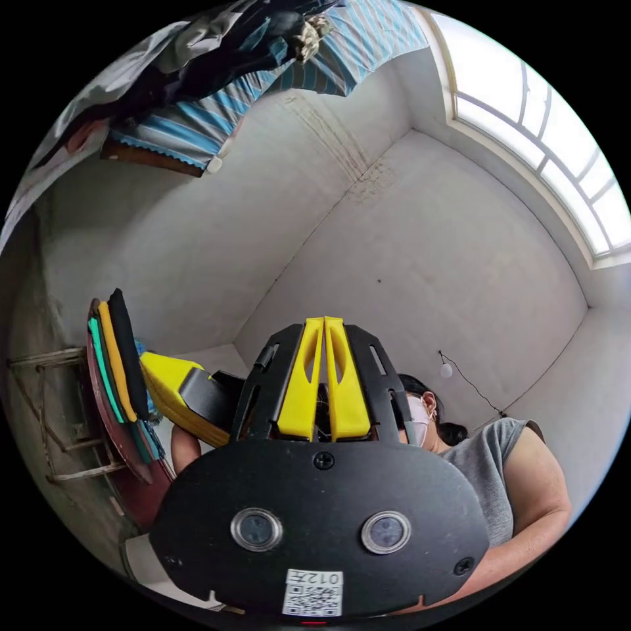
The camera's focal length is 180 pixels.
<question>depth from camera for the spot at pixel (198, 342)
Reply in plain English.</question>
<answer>2.52 m from the camera.</answer>
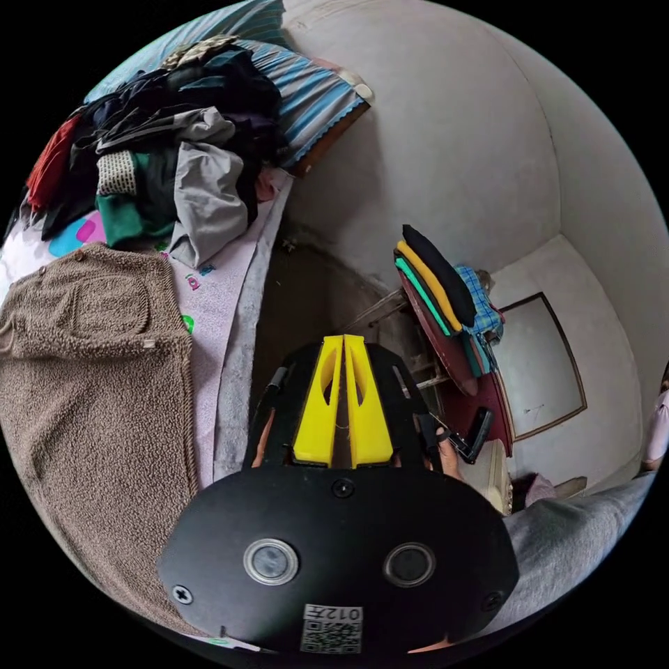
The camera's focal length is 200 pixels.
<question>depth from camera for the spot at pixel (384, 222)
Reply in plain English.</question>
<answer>1.57 m from the camera.</answer>
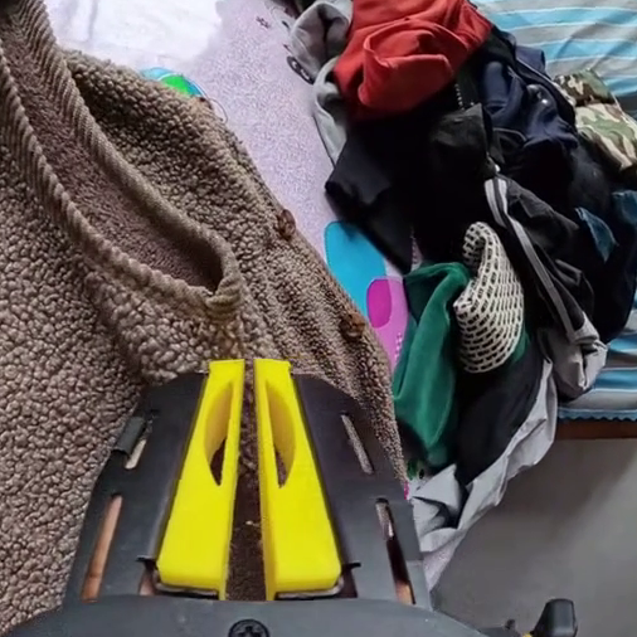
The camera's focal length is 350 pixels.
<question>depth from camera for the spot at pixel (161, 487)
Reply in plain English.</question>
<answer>0.07 m from the camera.</answer>
